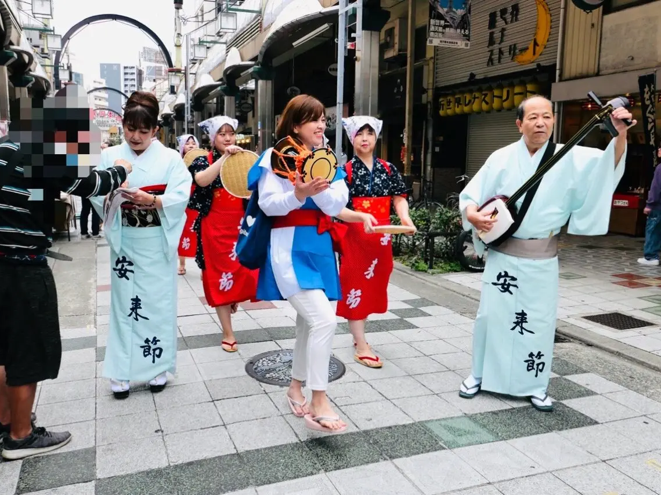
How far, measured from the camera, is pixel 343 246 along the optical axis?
12.2 feet

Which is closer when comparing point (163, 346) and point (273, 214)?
point (273, 214)

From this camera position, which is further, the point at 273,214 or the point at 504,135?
the point at 504,135

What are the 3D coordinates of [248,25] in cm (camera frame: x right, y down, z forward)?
(-349, -939, 2415)

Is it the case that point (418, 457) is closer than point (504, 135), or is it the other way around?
point (418, 457)

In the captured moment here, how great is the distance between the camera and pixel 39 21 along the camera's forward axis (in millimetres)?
21480

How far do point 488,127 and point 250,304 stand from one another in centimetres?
1104

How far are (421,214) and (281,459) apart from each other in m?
6.58

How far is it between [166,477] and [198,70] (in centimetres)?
3271

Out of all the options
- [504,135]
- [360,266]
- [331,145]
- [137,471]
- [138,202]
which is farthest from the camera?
[331,145]

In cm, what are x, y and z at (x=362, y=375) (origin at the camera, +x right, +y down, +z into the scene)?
(24, 96, 427)

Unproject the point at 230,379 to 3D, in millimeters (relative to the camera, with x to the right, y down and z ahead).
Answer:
(-729, 964, 4167)

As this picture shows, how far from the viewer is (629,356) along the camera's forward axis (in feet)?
15.9

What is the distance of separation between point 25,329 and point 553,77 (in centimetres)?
1215

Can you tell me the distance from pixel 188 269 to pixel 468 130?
10643mm

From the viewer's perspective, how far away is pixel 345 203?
127 inches

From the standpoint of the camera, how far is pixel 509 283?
12.2 feet

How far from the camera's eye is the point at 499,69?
1423 centimetres

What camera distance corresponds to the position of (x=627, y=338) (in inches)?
211

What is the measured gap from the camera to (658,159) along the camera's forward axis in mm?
9362

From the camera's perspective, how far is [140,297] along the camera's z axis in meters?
3.77

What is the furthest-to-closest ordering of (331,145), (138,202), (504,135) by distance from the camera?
(331,145) > (504,135) > (138,202)

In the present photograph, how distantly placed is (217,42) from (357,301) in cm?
2771
